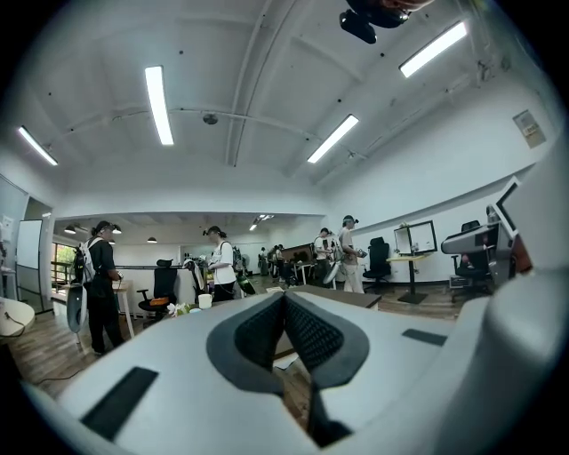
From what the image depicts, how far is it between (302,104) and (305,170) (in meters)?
1.924

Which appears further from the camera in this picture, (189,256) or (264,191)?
(189,256)

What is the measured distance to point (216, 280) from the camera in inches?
66.17

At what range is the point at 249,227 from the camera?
5.903 meters

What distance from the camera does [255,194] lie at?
321.0 cm

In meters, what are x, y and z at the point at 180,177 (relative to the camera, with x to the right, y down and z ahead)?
(-2.317, -1.118, 2.503)

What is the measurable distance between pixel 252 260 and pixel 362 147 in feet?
18.365

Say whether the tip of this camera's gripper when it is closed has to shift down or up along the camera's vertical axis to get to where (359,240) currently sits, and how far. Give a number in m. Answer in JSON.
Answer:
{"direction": "down", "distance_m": 0.318}

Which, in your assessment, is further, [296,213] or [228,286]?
[296,213]

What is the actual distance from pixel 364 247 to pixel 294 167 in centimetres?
279.9

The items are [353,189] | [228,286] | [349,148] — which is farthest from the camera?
[353,189]

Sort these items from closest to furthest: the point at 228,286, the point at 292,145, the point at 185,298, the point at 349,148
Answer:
1. the point at 228,286
2. the point at 185,298
3. the point at 349,148
4. the point at 292,145

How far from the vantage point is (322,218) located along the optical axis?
4.302 meters

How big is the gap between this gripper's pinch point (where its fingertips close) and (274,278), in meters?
6.197

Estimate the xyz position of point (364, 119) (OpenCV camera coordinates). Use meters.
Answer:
(1.582, -2.103, 1.971)

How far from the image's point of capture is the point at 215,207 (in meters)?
2.738

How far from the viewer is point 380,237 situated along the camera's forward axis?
2.703m

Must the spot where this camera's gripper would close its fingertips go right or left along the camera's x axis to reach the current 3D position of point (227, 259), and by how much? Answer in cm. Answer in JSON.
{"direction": "left", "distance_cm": 79.6}

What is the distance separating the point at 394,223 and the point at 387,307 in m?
1.773

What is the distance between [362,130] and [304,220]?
382.4cm

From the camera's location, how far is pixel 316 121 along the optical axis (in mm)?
2183

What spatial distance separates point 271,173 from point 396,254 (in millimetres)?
3504

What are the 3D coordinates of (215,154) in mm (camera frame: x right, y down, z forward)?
(-1621, -1738, 2786)

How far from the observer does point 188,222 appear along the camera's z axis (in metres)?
4.829

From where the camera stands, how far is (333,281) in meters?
2.963

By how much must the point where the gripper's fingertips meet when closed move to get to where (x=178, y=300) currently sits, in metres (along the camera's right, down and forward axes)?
(-1.965, 1.336, 1.818)

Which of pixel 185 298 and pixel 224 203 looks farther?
pixel 224 203
